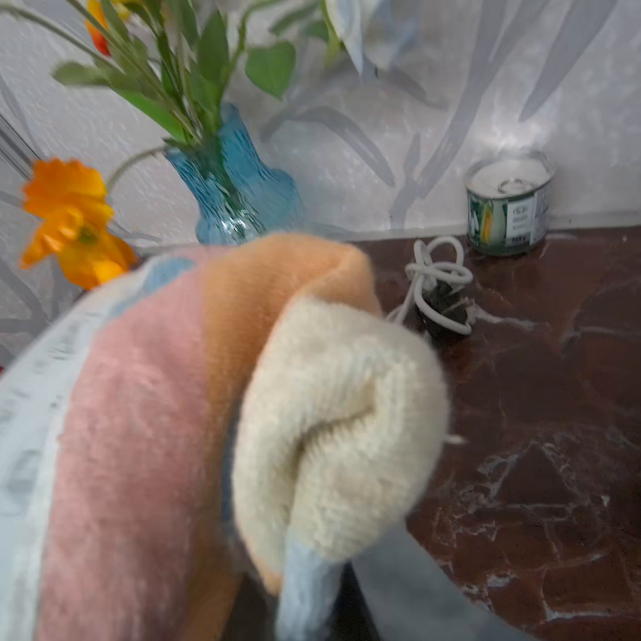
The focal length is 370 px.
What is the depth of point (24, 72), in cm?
50.5
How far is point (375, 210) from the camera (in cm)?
47.4
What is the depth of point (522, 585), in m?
0.227
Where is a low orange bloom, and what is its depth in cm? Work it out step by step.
Pixel: (64, 190)
Opposite edges: (77, 284), (84, 166)
Size in pixels = √((84 − 77)² + (284 − 166)²) = 118 px
Real size ≈ 6.2 cm
Distance from the camera = focal length × real size ÷ size in pixels = 370 × 6.2 ÷ 118 = 19.4 cm
